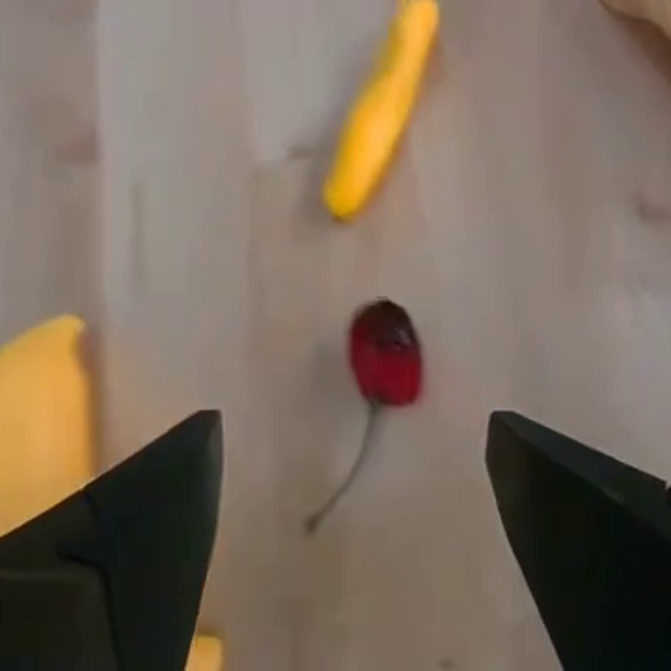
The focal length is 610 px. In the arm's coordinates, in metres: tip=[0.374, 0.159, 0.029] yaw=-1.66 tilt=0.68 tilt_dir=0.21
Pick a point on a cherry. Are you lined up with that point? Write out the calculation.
Cherry: pixel (384, 355)
Spot straight below the gripper: (392, 453)
Error right in the picture ≈ 0.001 m
Error up in the picture ≈ 0.020 m
Picture right, in the arm's axes = (cos(yaw), sin(yaw)) = (cos(-1.66), sin(-1.66)) = (-0.089, -0.996)
Picture up, in the arm's axes = (-sin(yaw), cos(yaw)) = (0.996, -0.089)
Move = error right · picture right + error up · picture up = 0.001 · (-0.089, -0.996) + 0.020 · (0.996, -0.089) = (0.020, -0.003) m
Goal = tip + move = (0.374, 0.159) + (0.020, -0.003) = (0.394, 0.156) m
Distance to move = √(0.020² + (-0.003)²) = 0.02022 m
Lined up (within 0.02 m)? 0.02022 ≥ 0.02, so no
